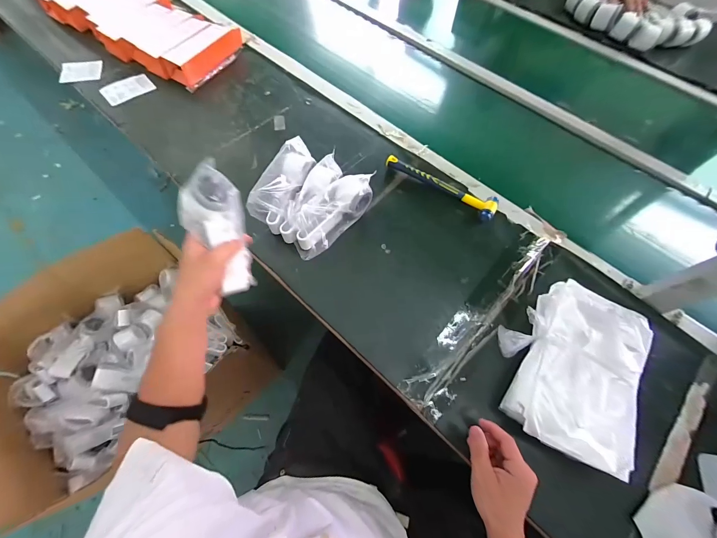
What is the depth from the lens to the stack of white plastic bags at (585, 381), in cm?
44.9
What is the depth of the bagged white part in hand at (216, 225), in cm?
42.5
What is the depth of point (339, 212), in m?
0.537
